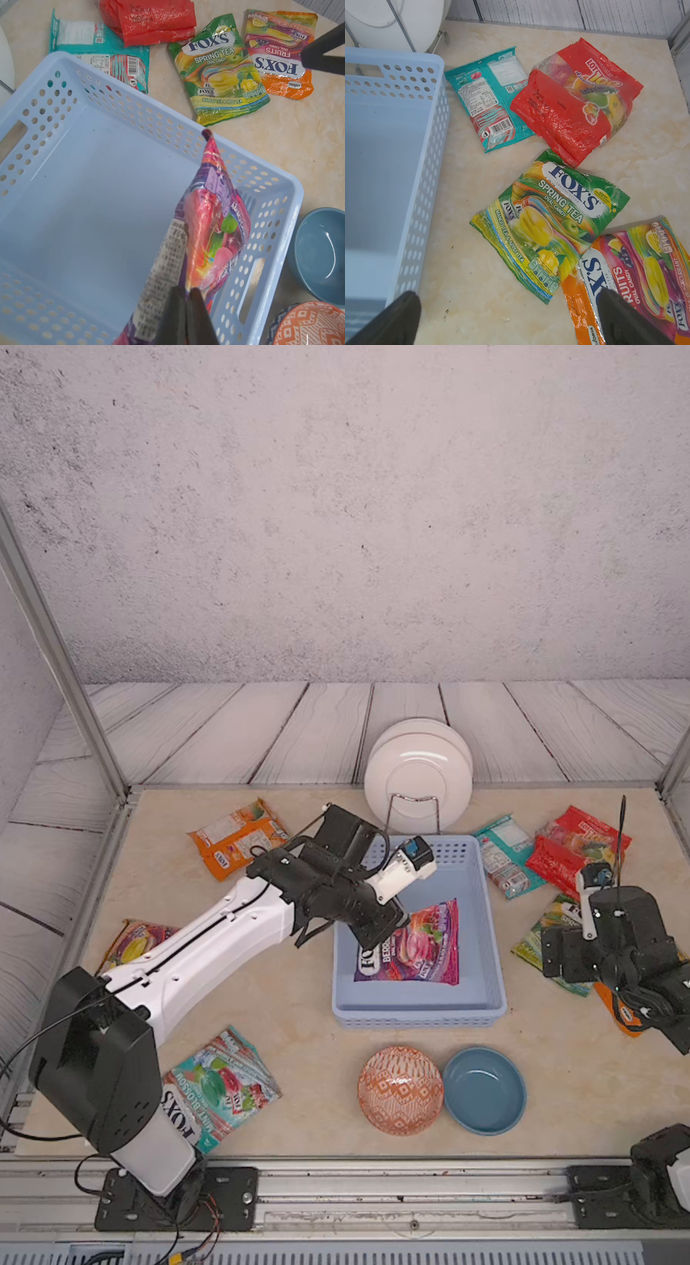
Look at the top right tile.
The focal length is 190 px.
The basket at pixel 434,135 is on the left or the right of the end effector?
Left
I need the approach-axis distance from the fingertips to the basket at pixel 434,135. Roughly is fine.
17 cm
